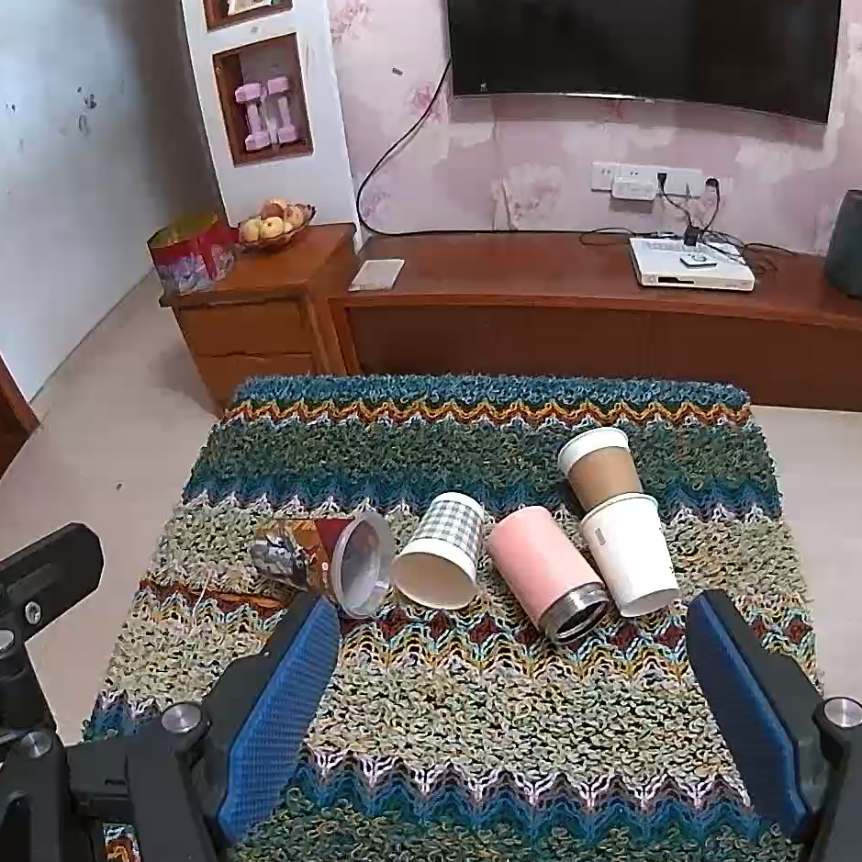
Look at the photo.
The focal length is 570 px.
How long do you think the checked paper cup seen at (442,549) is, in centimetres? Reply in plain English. The true length of the checked paper cup seen at (442,549), not its pixel size, is 9.7 cm.
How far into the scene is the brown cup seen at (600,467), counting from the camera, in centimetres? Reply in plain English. Relative to the camera, the brown cup seen at (600,467) sits at a depth of 49.8 cm.
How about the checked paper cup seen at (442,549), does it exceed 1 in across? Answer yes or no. yes
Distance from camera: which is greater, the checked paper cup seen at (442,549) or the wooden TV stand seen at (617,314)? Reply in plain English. Between the wooden TV stand seen at (617,314) and the checked paper cup seen at (442,549), the one that lies farther from the camera is the wooden TV stand.
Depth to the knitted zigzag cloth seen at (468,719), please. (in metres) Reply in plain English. The knitted zigzag cloth seen at (468,719) sits 0.398 m from the camera.
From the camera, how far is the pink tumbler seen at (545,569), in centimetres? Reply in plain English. Relative to the camera, the pink tumbler seen at (545,569) sits at a depth of 43.0 cm.
